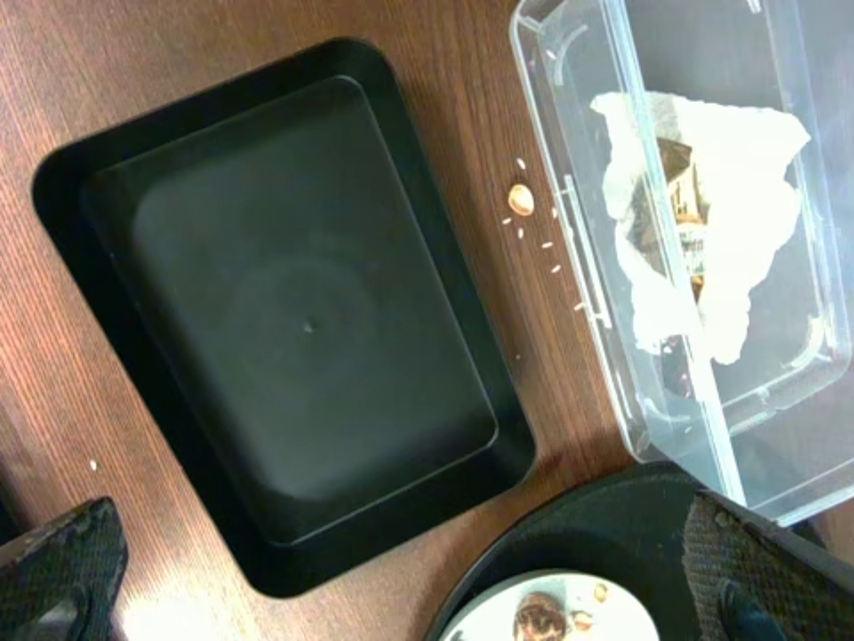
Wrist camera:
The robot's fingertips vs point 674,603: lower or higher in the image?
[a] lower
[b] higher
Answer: b
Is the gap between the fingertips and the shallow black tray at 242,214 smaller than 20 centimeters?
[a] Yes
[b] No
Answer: b
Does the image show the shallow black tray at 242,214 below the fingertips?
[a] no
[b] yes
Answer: a
